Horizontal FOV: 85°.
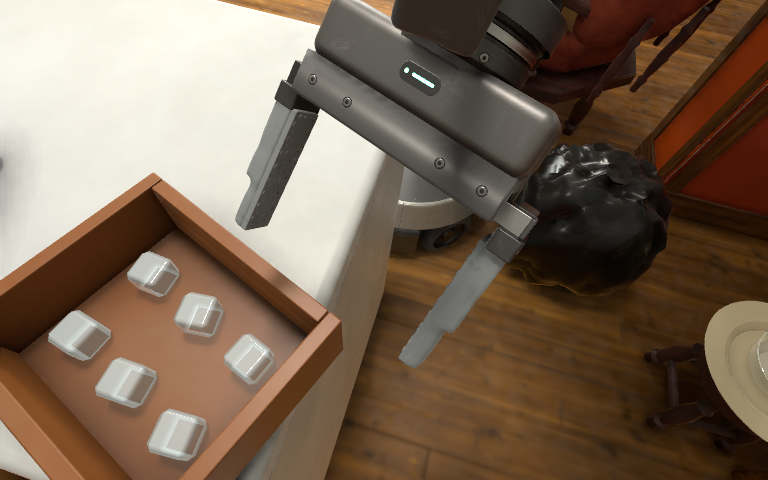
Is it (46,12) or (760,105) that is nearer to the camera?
(46,12)

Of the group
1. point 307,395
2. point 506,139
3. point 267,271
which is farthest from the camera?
point 307,395

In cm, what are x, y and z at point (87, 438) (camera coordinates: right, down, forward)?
(-19.9, 13.3, 27.9)

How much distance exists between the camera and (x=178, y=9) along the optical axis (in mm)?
553

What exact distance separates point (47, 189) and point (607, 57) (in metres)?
1.542

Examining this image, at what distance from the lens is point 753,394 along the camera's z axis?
89.7 cm

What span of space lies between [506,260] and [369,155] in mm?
300

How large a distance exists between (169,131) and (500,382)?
41.48 inches

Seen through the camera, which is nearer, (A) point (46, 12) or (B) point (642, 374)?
(A) point (46, 12)

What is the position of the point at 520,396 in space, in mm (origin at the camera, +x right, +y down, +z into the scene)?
(380, 436, 1160)

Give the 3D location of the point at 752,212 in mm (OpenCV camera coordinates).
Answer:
(1242, -93, 1405)

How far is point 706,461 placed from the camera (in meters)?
1.109

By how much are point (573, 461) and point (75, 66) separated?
1.304 meters

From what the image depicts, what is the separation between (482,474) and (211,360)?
97.1 centimetres

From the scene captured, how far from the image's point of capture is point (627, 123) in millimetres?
1735

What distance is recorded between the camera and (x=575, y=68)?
1361mm

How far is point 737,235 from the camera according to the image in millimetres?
1486

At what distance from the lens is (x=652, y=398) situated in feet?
3.876

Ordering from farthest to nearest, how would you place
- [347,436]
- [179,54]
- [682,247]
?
1. [682,247]
2. [347,436]
3. [179,54]

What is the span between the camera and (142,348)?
32.3cm

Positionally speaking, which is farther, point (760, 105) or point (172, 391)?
point (760, 105)

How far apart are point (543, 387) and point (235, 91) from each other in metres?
1.101

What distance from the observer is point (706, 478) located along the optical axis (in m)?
1.088
